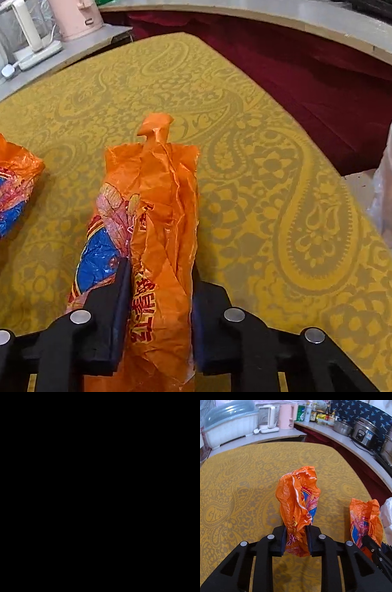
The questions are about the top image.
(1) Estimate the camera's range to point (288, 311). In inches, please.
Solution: 5.0 inches.
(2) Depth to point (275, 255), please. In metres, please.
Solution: 0.149 metres.
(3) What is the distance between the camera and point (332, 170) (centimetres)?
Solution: 18.3 centimetres.
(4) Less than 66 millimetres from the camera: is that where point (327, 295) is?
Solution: No.
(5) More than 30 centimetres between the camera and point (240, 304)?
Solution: No.
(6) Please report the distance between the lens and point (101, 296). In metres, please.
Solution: 0.085 metres.
